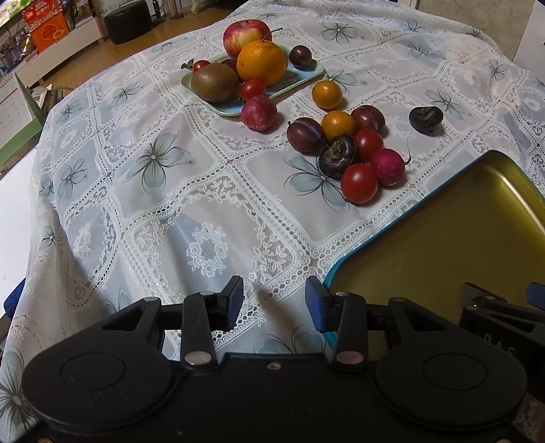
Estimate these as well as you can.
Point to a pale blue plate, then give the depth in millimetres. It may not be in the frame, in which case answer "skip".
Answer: [307, 74], 333 mm
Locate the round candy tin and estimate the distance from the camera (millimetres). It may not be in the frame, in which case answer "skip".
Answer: skip
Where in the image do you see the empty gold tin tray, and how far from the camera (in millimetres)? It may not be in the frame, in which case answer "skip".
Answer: [445, 245], 189 mm
